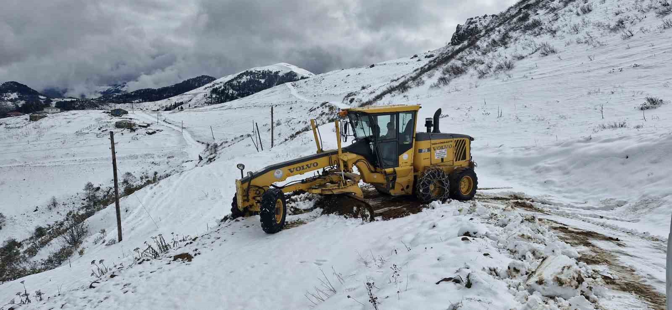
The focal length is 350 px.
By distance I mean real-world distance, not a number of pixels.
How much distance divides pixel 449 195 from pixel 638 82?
391 inches

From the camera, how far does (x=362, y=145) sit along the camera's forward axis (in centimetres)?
828

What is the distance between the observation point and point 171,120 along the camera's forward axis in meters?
74.1

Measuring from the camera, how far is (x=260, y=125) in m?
51.4

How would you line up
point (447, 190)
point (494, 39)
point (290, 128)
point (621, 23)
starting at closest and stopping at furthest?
point (447, 190) < point (621, 23) < point (494, 39) < point (290, 128)

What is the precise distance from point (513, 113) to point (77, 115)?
83092mm

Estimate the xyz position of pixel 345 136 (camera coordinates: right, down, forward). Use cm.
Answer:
(21, -44, 827)

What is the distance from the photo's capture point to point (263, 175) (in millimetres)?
7371

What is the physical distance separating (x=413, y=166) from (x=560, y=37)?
735 inches

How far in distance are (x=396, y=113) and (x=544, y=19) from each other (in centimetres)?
2475

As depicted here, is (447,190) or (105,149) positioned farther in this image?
(105,149)

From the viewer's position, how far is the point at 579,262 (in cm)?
423

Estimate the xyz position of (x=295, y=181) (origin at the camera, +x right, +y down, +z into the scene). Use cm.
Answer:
(-95, 63, 824)

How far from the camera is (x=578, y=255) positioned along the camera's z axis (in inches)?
182

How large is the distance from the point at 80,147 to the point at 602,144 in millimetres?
57921

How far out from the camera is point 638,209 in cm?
712

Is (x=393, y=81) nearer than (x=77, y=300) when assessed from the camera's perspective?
No

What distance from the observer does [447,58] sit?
34.4 meters

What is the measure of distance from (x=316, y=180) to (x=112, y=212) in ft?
59.8

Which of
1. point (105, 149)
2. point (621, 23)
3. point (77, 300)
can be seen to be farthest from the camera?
point (105, 149)

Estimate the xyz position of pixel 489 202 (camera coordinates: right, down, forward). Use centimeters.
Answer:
(385, 119, 870)

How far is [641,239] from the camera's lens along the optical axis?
5711 millimetres

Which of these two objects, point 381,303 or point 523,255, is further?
point 523,255
